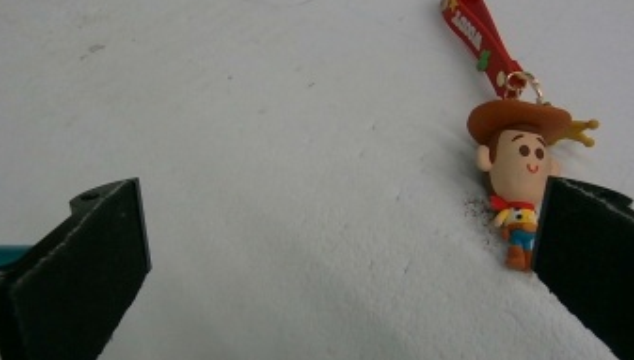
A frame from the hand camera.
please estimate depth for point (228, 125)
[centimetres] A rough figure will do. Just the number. 20
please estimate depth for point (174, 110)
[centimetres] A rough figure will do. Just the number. 20
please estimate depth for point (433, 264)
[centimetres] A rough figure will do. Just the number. 16
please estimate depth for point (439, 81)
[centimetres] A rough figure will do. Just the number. 23
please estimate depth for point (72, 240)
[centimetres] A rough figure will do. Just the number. 6
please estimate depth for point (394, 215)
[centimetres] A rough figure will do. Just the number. 17
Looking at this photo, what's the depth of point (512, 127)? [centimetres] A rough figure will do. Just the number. 18
